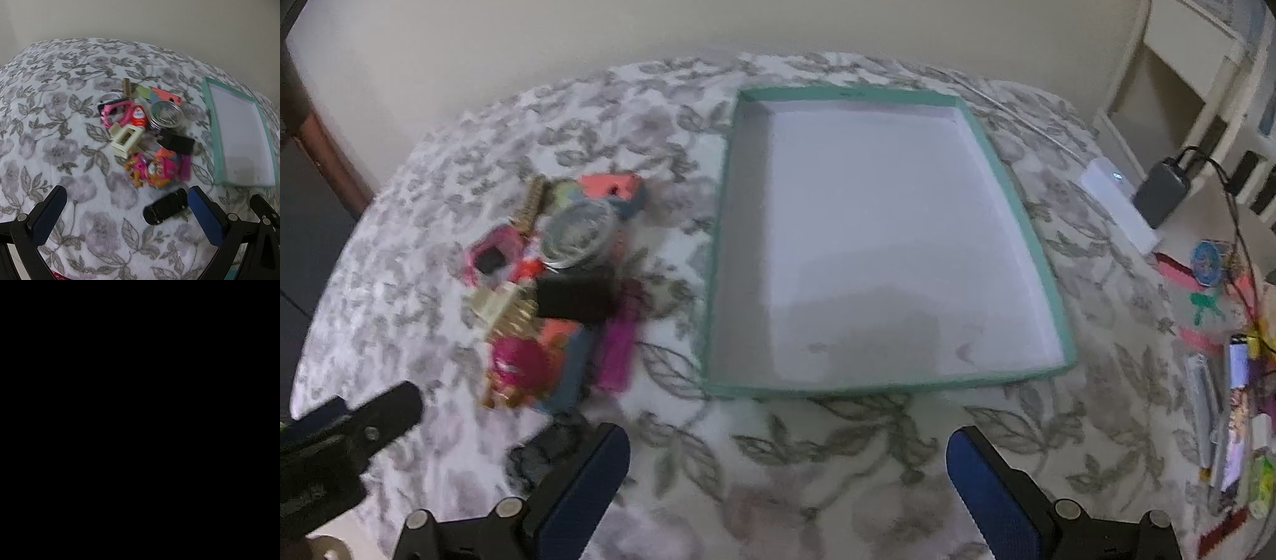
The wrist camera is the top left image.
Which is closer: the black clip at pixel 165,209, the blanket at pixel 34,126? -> The black clip
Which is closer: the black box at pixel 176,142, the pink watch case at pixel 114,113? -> The black box
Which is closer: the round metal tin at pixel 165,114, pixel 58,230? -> Pixel 58,230
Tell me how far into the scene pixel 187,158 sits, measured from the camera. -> 25.3 cm
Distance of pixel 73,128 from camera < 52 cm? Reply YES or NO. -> YES
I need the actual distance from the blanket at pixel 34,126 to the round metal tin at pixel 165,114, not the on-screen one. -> 27.7 cm
